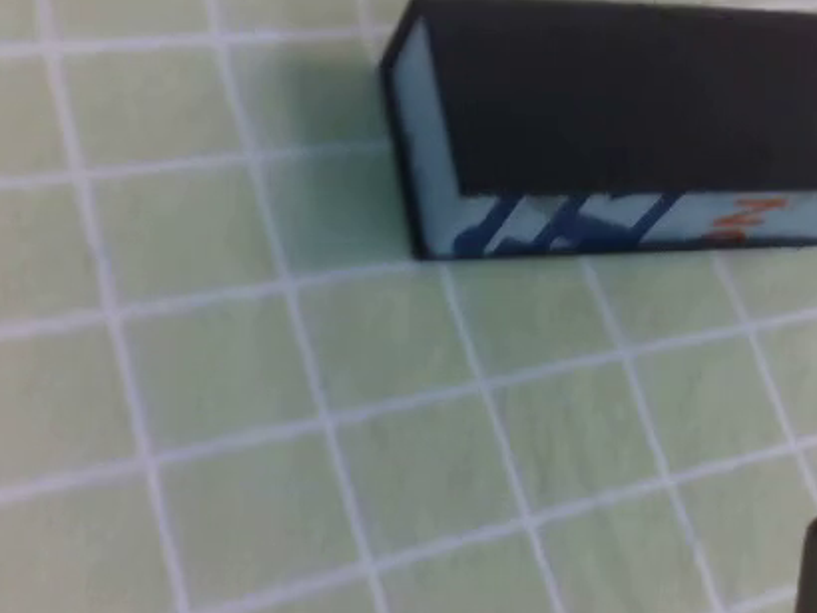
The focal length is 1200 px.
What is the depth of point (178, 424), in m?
0.30
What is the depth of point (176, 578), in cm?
28.3
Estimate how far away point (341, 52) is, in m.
0.36
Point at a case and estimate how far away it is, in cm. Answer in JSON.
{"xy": [666, 100], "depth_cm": 34.5}
